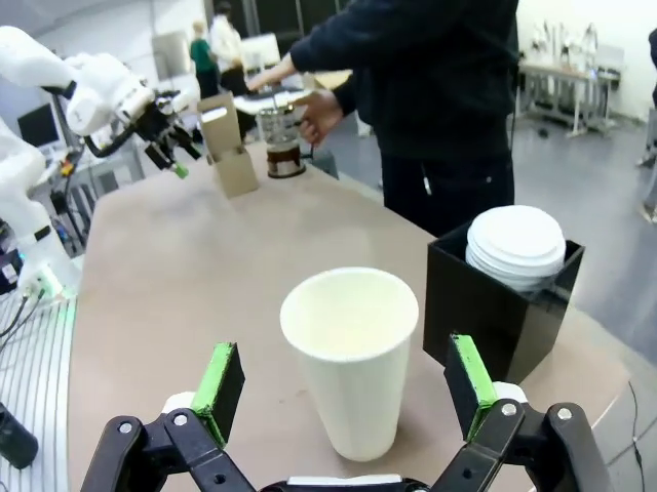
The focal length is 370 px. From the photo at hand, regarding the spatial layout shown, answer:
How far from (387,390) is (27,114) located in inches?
138.84

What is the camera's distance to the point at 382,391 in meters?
0.23

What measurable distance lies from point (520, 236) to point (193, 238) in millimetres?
594

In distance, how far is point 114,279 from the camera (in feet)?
2.02

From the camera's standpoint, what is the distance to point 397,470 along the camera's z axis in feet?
0.95

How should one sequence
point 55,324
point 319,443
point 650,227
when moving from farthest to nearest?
point 650,227
point 55,324
point 319,443

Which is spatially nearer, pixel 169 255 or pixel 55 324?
pixel 169 255

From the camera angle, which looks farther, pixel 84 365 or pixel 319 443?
pixel 84 365

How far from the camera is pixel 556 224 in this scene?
0.29m

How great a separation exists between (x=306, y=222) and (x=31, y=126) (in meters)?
3.13

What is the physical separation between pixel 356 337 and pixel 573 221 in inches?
103.24

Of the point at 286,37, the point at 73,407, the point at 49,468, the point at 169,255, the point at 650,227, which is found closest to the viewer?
the point at 73,407

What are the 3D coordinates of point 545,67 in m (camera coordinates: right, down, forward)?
(2.710, -2.349, 3.693)

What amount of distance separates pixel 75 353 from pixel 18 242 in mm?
559

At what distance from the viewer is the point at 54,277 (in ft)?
2.67

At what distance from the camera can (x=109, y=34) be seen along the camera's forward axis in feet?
15.12

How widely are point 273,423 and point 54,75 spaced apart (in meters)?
0.89

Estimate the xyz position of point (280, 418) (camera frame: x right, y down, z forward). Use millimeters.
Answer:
(-49, 167, 353)

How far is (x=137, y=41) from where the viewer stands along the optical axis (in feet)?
16.12

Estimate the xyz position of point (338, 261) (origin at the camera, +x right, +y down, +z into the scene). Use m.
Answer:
(0.015, 0.011, 0.573)

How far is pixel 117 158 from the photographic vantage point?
2.14 metres

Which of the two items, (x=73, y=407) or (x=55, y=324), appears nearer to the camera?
(x=73, y=407)

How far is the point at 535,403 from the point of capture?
0.32 metres
